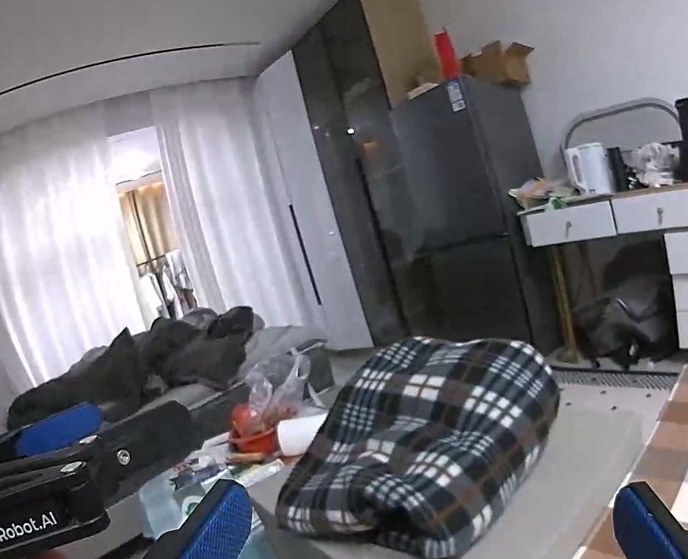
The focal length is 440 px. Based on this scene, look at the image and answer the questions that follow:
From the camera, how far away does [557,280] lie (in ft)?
5.567

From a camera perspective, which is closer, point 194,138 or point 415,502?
point 415,502

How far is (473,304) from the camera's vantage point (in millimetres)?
1957

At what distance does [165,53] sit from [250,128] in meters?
0.984

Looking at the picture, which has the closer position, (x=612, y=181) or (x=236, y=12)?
(x=612, y=181)

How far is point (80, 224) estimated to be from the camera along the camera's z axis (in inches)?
99.48

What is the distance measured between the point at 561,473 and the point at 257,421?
2.375 ft

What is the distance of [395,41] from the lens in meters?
2.194

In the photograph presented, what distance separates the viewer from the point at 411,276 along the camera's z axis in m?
2.363

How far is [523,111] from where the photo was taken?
197.4 cm

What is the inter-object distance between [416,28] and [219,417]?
232.2cm

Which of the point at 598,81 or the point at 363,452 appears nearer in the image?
the point at 363,452

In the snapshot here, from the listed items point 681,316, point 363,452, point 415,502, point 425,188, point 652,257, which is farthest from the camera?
point 425,188

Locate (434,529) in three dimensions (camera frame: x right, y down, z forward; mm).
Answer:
(58, 174, 262)

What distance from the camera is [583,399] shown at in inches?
55.52

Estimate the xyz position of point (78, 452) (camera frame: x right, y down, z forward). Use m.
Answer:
(-0.090, 0.050, 0.114)

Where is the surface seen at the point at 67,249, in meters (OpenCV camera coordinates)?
(-1.857, -0.280, 2.465)

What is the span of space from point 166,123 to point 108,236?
89.9 centimetres

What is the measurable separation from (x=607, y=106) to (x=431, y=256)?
1.140 metres

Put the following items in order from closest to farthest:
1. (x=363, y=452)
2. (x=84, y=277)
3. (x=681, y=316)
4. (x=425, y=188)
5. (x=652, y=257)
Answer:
(x=363, y=452), (x=681, y=316), (x=652, y=257), (x=425, y=188), (x=84, y=277)

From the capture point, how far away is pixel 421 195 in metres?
2.033

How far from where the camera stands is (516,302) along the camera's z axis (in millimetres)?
1775

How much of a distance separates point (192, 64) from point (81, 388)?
7.408 ft
